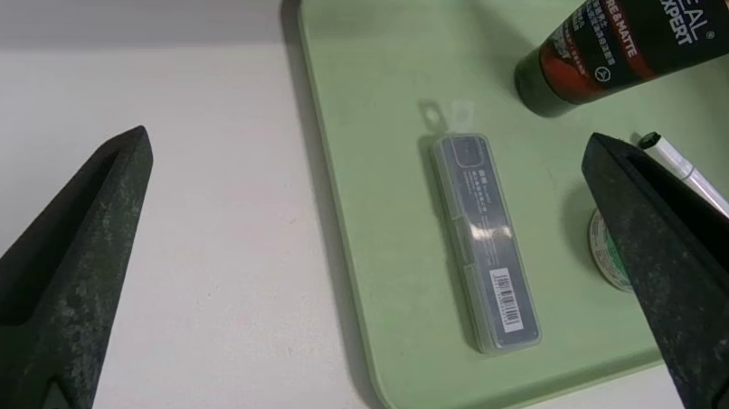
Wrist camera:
Measure the straight-line distance from the grey case seen at (483, 240) to the black tube seen at (634, 23). I need it in cm. Roughly is fine. roughly 15cm
Work out how far the grey case is from the camera's viewpoint. I need it in cm. Roughly is fine. The camera is 33cm from the grey case.
The length of the grey case is what? I need it in cm. Roughly is fine. It's 13cm long.
How far into the scene is the black tube, counting from the camera? I need it in cm. Roughly is fine. Looks like 32cm.
